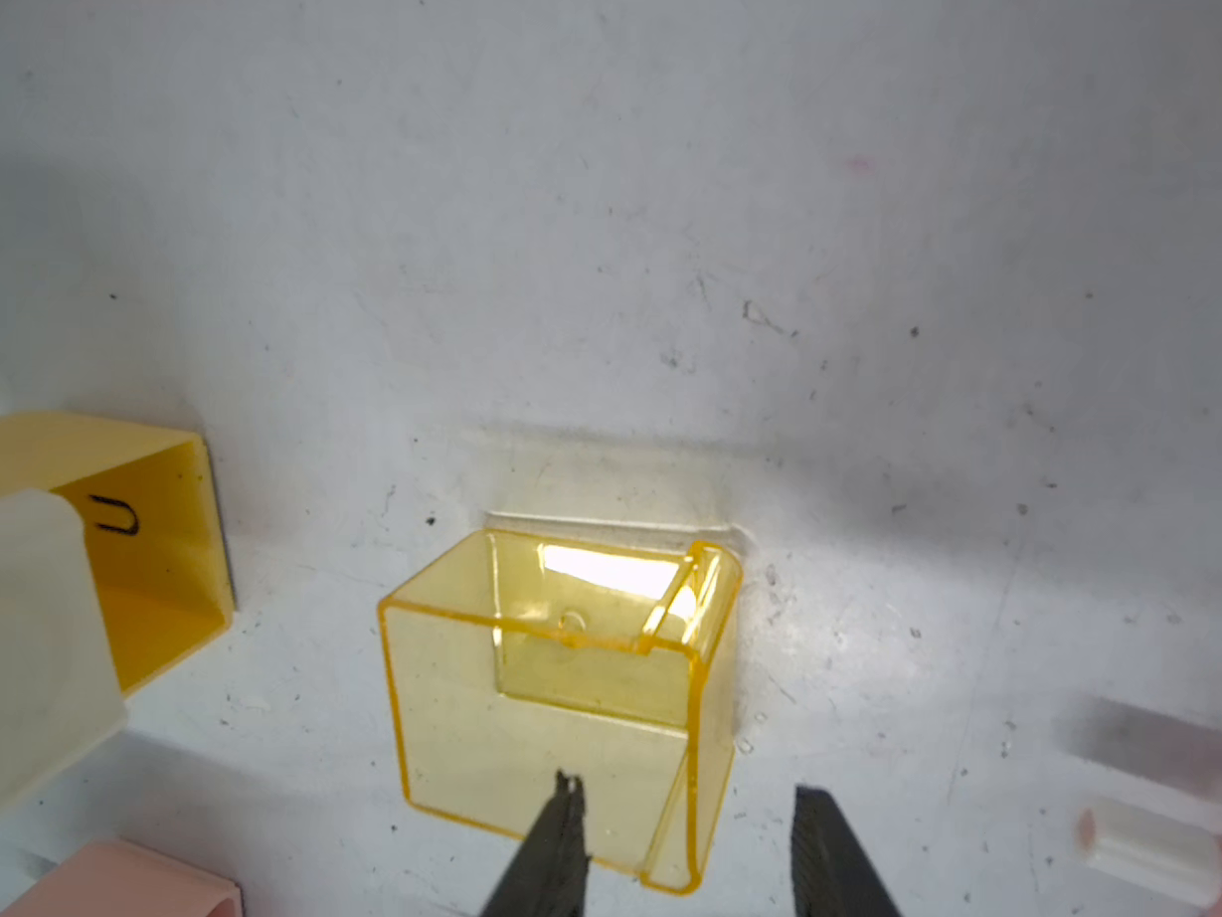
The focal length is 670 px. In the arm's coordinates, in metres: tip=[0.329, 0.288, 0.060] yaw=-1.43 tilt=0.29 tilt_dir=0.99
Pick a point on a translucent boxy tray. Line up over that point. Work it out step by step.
Translucent boxy tray: at (560, 698)
Where the gripper would land: (728, 714)
Gap right in the image ≈ -0.039 m
Gap up in the image ≈ -0.014 m (measured parallel to the ground, though from here the point appears above the landing spot)
Image right, in the arm's axes = (cos(yaw), sin(yaw)) = (cos(-1.43), sin(-1.43)) = (0.140, -0.990)
Image up, in the arm's axes = (-sin(yaw), cos(yaw)) = (0.990, 0.140)
Move = gap right × image right + gap up × image up = -0.039 × (0.140, -0.990) + (-0.014) × (0.990, 0.140) = (-0.019, 0.037) m
New position = tip + move = (0.329, 0.288) + (-0.019, 0.037) = (0.310, 0.325) m
Distance to move = √((-0.019)² + 0.037²) = 0.042 m
Lined up to begin with (within 0.02 m)? 0.042 ≥ 0.02, so no
